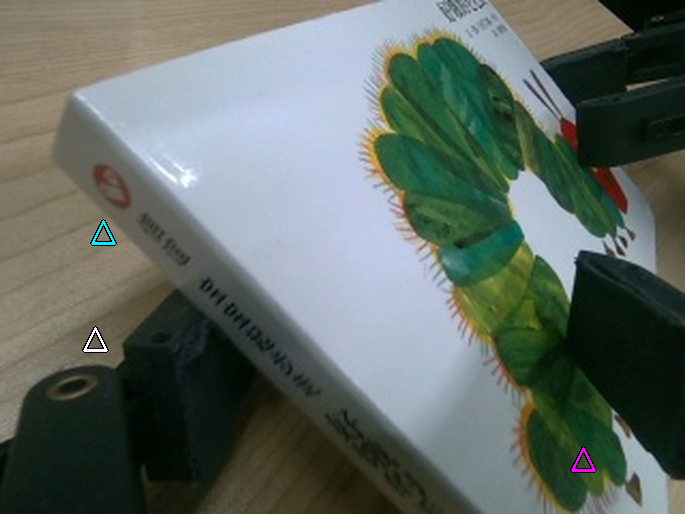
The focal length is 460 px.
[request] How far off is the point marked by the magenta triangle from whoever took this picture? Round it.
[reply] Maybe 8cm.
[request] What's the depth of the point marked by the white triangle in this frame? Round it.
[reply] Close to 9cm.
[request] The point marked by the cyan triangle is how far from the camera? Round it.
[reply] Around 11cm.
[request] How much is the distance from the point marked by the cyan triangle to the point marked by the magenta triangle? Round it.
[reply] About 11cm apart.
